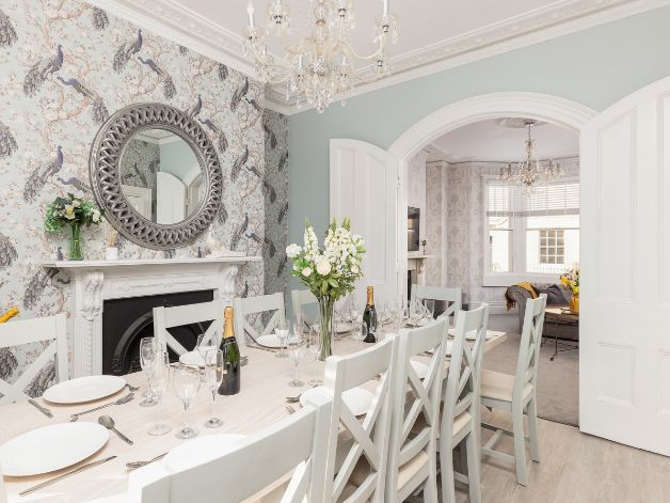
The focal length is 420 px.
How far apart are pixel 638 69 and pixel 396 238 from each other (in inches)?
81.7

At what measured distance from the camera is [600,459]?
270 centimetres

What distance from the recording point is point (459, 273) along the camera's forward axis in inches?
330

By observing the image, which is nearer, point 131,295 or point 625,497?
point 625,497

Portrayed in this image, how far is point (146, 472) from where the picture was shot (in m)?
0.49

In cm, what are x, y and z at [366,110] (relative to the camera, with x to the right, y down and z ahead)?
(30, -143, 426)

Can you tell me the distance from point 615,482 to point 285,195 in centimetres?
380

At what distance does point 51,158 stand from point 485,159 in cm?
763

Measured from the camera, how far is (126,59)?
2.86 metres

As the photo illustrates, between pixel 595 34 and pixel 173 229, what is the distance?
339cm

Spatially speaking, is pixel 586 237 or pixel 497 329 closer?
pixel 586 237

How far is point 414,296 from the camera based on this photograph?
121 inches

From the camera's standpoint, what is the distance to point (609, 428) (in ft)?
9.66

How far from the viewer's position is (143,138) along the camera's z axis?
9.77ft

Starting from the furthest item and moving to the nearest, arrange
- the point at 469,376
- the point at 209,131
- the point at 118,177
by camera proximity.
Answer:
the point at 209,131
the point at 118,177
the point at 469,376

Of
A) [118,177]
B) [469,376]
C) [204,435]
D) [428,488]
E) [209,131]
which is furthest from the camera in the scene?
[209,131]

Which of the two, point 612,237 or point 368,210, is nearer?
point 612,237

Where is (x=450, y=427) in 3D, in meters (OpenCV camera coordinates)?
(0.50, 0.77, 1.88)

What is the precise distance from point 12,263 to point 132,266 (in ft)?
2.31

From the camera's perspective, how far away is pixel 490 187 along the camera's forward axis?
8.59 meters

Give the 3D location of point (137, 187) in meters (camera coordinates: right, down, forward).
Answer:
(-1.47, -0.47, 2.95)

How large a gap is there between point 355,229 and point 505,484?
2.47 metres

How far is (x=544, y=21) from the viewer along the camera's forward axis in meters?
3.22
